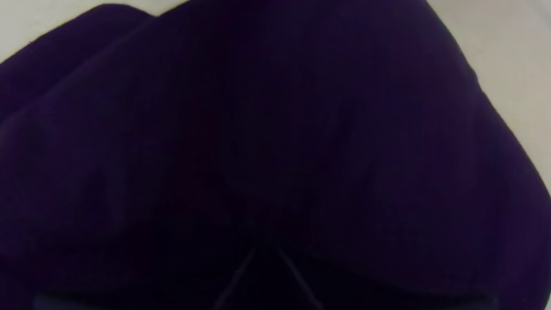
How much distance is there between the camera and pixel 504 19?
202mm

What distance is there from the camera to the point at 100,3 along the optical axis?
0.136 meters

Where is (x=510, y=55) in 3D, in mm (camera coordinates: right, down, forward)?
(192, -85, 186)

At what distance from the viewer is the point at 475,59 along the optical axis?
0.171m

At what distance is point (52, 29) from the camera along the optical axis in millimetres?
129

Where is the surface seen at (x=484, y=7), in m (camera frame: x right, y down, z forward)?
(0.181, -0.131, 0.198)

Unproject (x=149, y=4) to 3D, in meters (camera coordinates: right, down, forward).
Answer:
(-0.066, -0.081, 0.140)

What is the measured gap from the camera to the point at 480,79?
0.167 meters

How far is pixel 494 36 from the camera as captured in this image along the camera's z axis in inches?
7.37

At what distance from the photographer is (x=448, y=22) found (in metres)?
0.176

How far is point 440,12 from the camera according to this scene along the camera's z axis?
0.178 meters

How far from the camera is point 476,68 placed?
16.9cm
